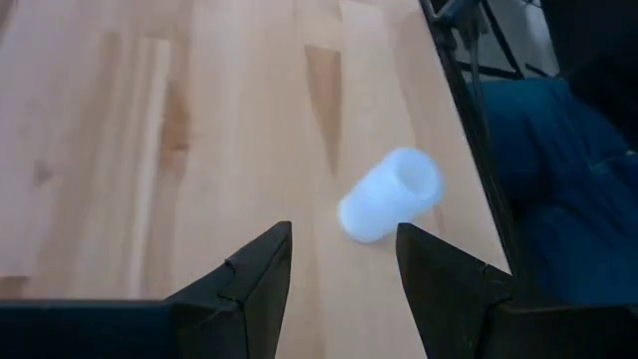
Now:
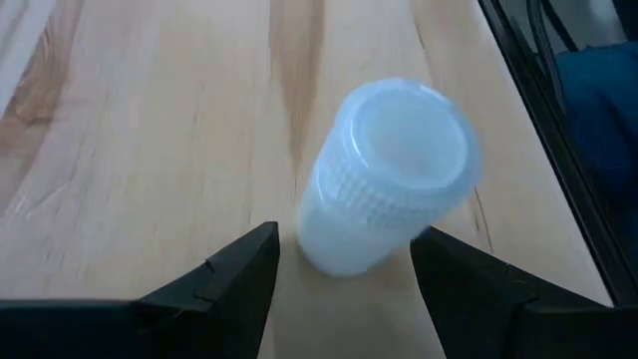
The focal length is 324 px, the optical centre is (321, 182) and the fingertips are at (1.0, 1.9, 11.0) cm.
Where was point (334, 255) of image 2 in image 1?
[361, 229]
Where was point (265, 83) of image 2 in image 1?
[309, 121]
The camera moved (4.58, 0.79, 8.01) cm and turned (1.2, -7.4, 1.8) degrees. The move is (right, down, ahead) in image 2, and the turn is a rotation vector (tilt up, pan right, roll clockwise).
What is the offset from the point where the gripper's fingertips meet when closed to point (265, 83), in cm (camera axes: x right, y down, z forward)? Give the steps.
In image 1: (309, 121)
Lens distortion: small
Without the rotation = (309, 121) rotated by (-1.2, 7.4, -1.8) degrees = (349, 128)
Shift in x = 349 − 265 = 84 px
Pixels from centre = 349 − 321 = 28 px
Depth = (focal length × move right − pixels from centre × move ahead) ÷ shift = (324 × 4.58 − 28 × 8.01) ÷ 84 = (1483.92 − 224.28) ÷ 84 = 1259.64 ÷ 84 = 15.0 cm
Right of the camera = (x − centre x) × depth ÷ focal length = (265 − 321) × 15.0 ÷ 324 = -2.6 cm
Down from the camera = (y − centre y) × depth ÷ focal length = (83 − 182) × 15.0 ÷ 324 = -4.6 cm
Offset = (right, down, depth) − fingertips = (-2.6, -4.6, 15.0) − (1.0, 1.9, 11.0) = (-3.6, -6.5, 4.0) cm
Is that point where the fingertips would close? no
